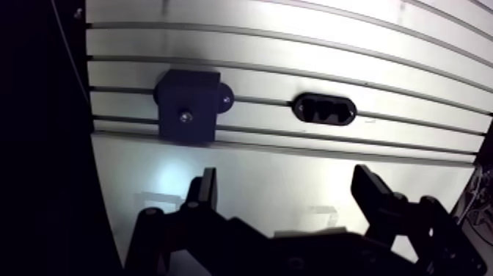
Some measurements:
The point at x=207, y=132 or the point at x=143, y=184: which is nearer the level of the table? The point at x=143, y=184
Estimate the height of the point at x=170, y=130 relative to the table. 6.6 centimetres
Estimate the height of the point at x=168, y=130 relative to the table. 6.6 centimetres
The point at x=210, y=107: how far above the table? 6.7 centimetres
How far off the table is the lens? 39.3 centimetres
